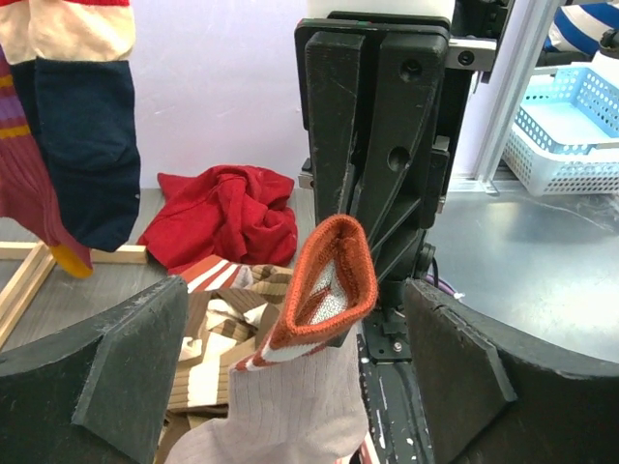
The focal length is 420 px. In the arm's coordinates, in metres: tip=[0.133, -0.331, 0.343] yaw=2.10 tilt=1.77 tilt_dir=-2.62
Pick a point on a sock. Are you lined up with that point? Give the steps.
Sock: at (294, 422)
Going straight down, the gripper lands at: (296, 365)
Offset right in the image ≈ -0.002 m
Offset up in the image ≈ -0.005 m
Image right, in the arm's axes = (cos(yaw), sin(yaw)) = (cos(2.10), sin(2.10)) = (-0.505, 0.863)
Image up, in the arm's axes = (-sin(yaw), cos(yaw)) = (-0.863, -0.505)
Move = offset right × image right + offset up × image up = -0.002 × (-0.505, 0.863) + (-0.005) × (-0.863, -0.505) = (0.005, 0.001) m
Goal = tip + move = (0.133, -0.331) + (0.005, 0.001) = (0.138, -0.330) m
Length of the move = √(0.005² + 0.001²) = 0.005 m
Lined up (within 0.02 m)? 0.005 < 0.02, so yes
